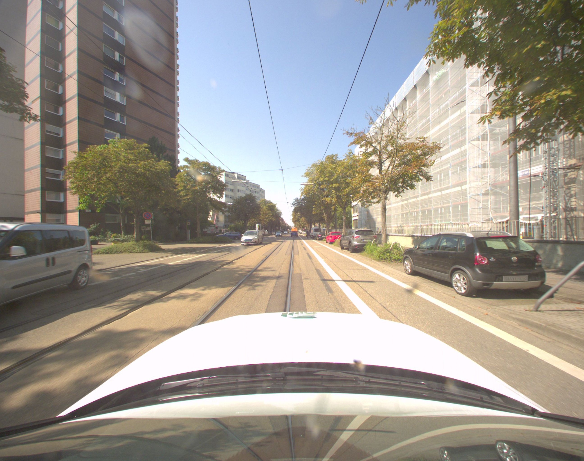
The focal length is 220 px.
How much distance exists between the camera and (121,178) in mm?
13655

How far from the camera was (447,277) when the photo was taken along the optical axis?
579cm

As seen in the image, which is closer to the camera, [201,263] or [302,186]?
[201,263]

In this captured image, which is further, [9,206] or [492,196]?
[9,206]

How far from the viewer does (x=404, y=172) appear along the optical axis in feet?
39.4

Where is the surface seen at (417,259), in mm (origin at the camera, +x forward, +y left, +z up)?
(7146, -3975, -977)

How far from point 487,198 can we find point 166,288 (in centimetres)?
1910

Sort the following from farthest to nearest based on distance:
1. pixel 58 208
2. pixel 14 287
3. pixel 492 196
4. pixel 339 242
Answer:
1. pixel 58 208
2. pixel 339 242
3. pixel 492 196
4. pixel 14 287

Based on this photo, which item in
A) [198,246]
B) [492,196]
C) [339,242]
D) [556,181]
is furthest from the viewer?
[198,246]

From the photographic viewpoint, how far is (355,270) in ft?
27.1

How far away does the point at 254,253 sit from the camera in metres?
14.8

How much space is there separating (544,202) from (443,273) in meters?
11.0

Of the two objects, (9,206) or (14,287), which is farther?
(9,206)

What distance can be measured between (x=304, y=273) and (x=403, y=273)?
364 centimetres

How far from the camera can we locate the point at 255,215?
56.5 m

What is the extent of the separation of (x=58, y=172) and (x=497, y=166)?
150ft

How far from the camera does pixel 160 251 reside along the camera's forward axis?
17179mm

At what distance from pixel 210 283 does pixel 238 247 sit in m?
15.3

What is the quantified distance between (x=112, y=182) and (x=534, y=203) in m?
28.3

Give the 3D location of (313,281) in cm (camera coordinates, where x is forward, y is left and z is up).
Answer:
(649, -50, -153)

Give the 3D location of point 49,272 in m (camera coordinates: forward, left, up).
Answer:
(4.88, 5.51, -0.96)

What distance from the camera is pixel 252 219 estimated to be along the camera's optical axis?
58.4 meters

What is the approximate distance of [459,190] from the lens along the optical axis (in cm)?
2349
